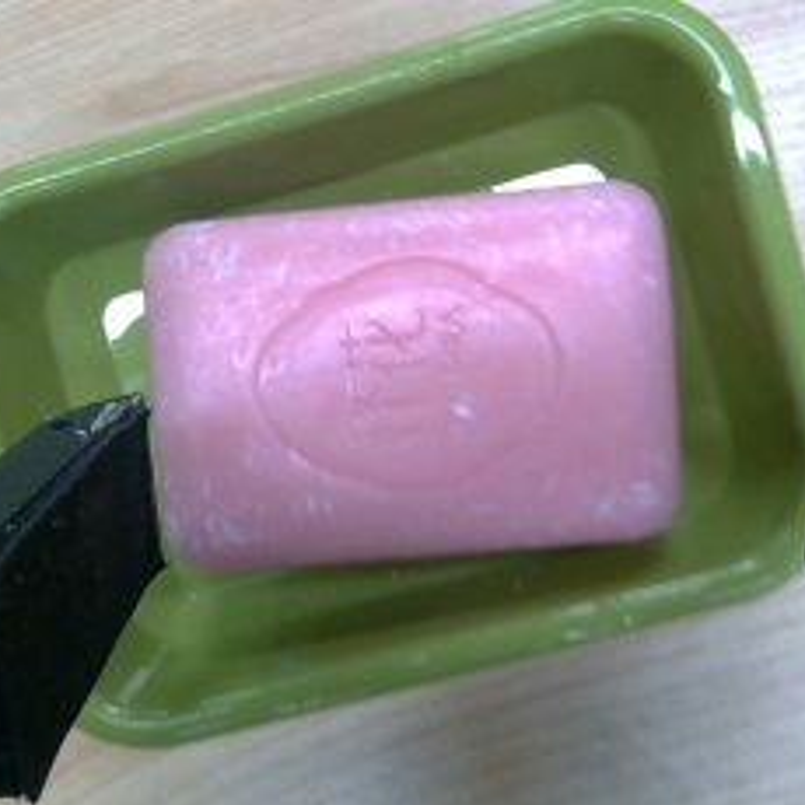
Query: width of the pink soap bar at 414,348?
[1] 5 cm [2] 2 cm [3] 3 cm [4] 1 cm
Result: [1] 5 cm
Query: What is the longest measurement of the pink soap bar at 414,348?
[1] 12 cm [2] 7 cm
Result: [2] 7 cm
